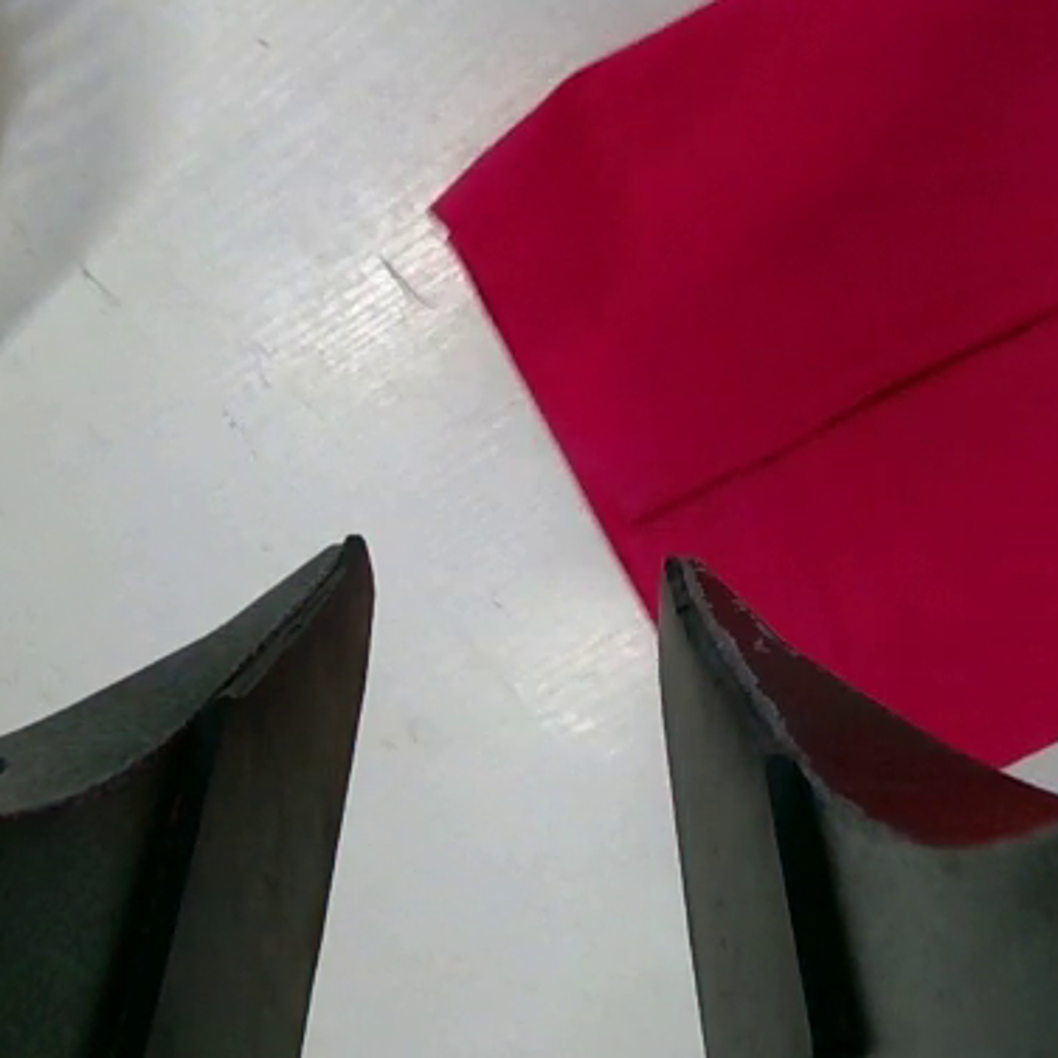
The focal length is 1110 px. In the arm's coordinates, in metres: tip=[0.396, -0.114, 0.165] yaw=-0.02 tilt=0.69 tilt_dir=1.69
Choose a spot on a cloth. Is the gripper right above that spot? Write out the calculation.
Cloth: at (974, 291)
Going straight down, the gripper lands at: (602, 400)
Offset right in the image ≈ 0.093 m
Offset up in the image ≈ 0.031 m
Image right, in the arm's axes = (cos(yaw), sin(yaw)) = (cos(-0.02), sin(-0.02)) = (1.000, -0.020)
Image up, in the arm's axes = (-sin(yaw), cos(yaw)) = (0.020, 1.000)
Move = offset right * image right + offset up * image up = 0.093 * (1.000, -0.020) + 0.031 * (0.020, 1.000) = (0.094, 0.029) m
New position = tip + move = (0.396, -0.114) + (0.094, 0.029) = (0.490, -0.085) m
Length of the move = sqrt(0.094^2 + 0.029^2) = 0.098 m
Lined up (within 0.02 m)? 0.098 >= 0.02, so no
